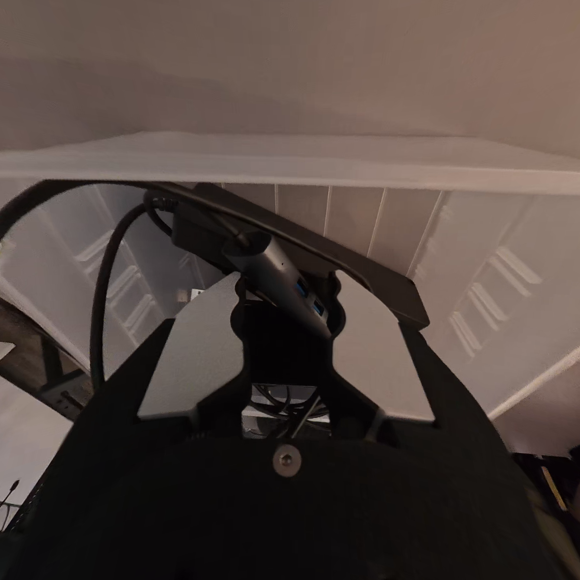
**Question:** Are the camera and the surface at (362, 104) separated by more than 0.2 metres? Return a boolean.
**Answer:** false

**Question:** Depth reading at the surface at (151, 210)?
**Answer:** 0.116 metres

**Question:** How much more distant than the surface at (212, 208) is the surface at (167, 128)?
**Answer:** 0.046 metres

